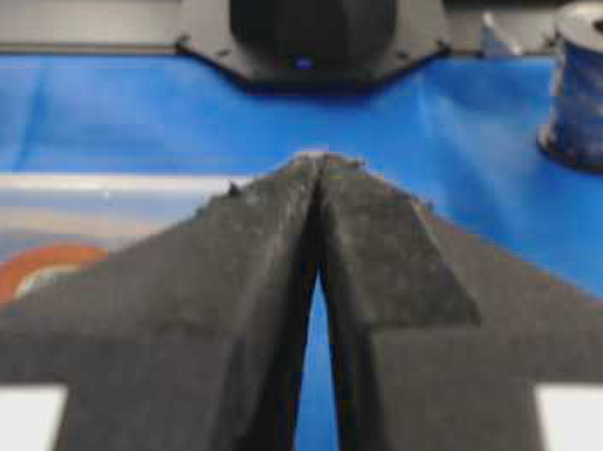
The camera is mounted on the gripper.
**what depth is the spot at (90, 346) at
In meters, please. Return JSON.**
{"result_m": 0.092}

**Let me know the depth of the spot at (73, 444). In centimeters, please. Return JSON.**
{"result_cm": 8.2}

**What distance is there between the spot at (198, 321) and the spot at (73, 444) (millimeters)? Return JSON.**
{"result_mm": 19}

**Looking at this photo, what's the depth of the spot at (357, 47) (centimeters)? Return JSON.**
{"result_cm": 76.7}

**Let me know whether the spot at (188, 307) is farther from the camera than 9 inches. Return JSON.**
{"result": false}

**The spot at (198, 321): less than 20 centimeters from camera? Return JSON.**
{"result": true}

